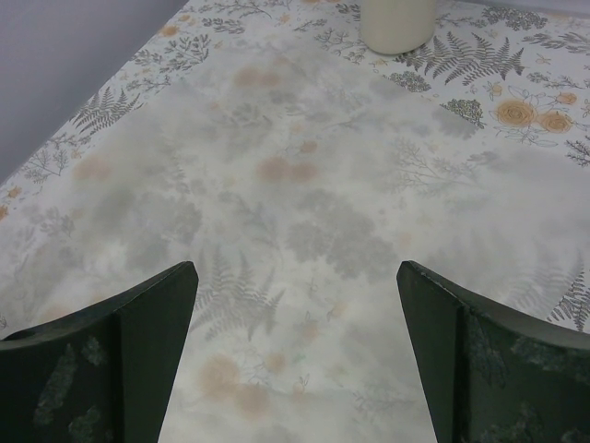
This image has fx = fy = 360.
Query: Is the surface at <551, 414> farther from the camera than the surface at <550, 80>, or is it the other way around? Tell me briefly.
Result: I'd go with the surface at <550, 80>.
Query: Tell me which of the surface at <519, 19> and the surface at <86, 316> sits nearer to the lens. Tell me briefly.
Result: It looks like the surface at <86, 316> is nearer.
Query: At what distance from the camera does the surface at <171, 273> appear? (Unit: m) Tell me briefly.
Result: Estimated at 0.126 meters.
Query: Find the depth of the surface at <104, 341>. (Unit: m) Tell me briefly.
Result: Estimated at 0.081 meters.
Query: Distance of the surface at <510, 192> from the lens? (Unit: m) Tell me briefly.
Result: 0.363 meters, roughly.
